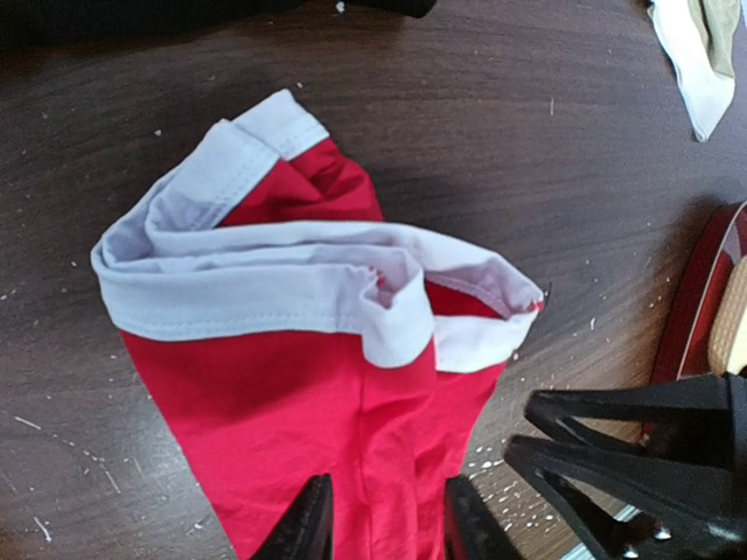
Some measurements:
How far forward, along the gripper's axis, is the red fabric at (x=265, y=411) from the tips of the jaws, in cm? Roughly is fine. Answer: Approx. 2 cm.
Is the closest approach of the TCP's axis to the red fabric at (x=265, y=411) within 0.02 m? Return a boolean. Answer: False
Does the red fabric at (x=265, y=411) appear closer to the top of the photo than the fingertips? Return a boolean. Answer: True.
